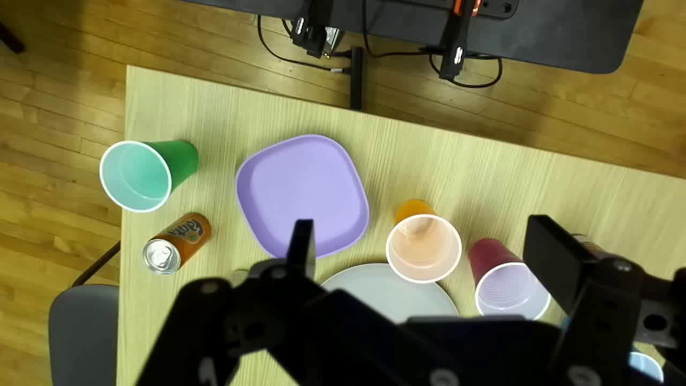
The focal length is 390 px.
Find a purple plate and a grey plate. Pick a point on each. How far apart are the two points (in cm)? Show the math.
Purple plate: at (298, 183), depth: about 59.9 cm
Grey plate: at (401, 299), depth: about 63.3 cm
Gap in the image plane: about 24.6 cm
Depth gap = 63.3 - 59.9 = 3.4 cm
Total distance = sqrt(gap in the image plane^2 + depth gap^2) = sqrt(24.6^2 + 3.4^2) = 24.8 cm
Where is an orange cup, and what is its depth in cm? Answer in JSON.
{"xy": [422, 242], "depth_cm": 59.2}
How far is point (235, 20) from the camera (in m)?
1.23
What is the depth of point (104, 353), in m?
0.98
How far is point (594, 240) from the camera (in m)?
0.58
